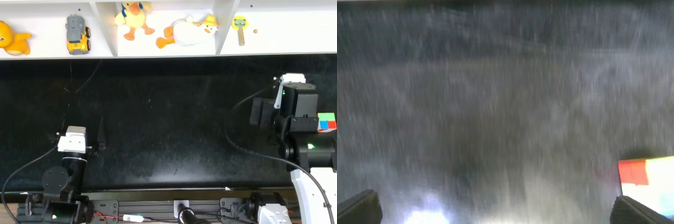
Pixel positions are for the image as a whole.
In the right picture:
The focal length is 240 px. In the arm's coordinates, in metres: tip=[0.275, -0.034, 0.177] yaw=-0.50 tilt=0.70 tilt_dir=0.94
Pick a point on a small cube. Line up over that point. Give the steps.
Small cube: at (659, 186)
Going straight down, the gripper lands at: (478, 179)
Offset right in the image ≈ 0.187 m
Offset up in the image ≈ -0.002 m
Image right, in the arm's axes = (cos(yaw), sin(yaw)) = (cos(-0.50), sin(-0.50)) = (0.878, -0.479)
Image up, in the arm's axes = (-sin(yaw), cos(yaw)) = (0.479, 0.878)
Move = offset right × image right + offset up × image up = 0.187 × (0.878, -0.479) + (-0.002) × (0.479, 0.878) = (0.163, -0.091) m
New position = tip + move = (0.275, -0.034) + (0.163, -0.091) = (0.438, -0.125) m
Length of the move = √(0.163² + (-0.091)²) = 0.187 m
Lined up before moving (within 0.02 m)? 0.187 ≥ 0.02, so no
